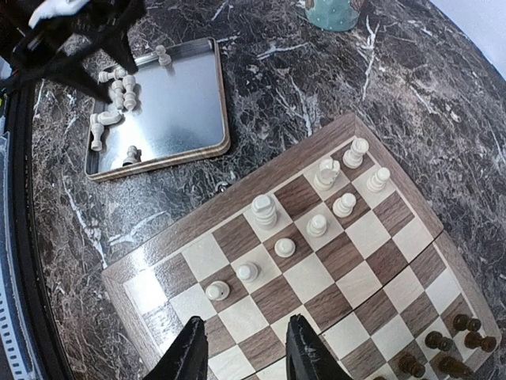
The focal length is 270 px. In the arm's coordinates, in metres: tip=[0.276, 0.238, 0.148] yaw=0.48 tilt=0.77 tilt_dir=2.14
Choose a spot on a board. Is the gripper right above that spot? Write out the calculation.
Board: pixel (158, 288)
Where the gripper would land: (259, 303)
Error right in the image ≈ -0.085 m
Error up in the image ≈ 0.008 m
Image right, in the arm's axes = (cos(yaw), sin(yaw)) = (cos(0.48), sin(0.48)) = (0.887, 0.462)
Image up, in the arm's axes = (-sin(yaw), cos(yaw)) = (-0.462, 0.887)
Move = error right · image right + error up · image up = -0.085 · (0.887, 0.462) + 0.008 · (-0.462, 0.887) = (-0.079, -0.032) m
Goal = tip + move = (0.276, 0.238) + (-0.079, -0.032) = (0.197, 0.206) m
Distance to move = √((-0.079)² + (-0.032)²) = 0.085 m
Lined up (within 0.02 m)? 0.085 ≥ 0.02, so no
